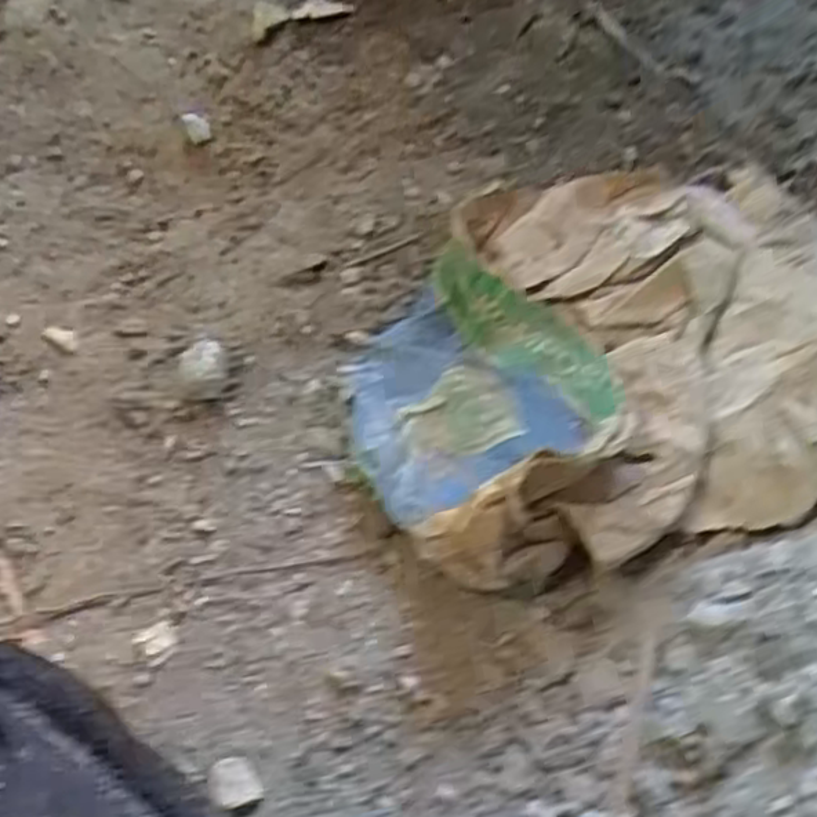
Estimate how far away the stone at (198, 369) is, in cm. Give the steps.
Opposite edges: (201, 338), (201, 400)
Real span ≈ 4.1 cm
Apparent span = 400 - 338 = 62 px
Focal length ≈ 990 px
Depth = focal length * real span / apparent span = 990 * 4.1 / 62 = 65.5 cm
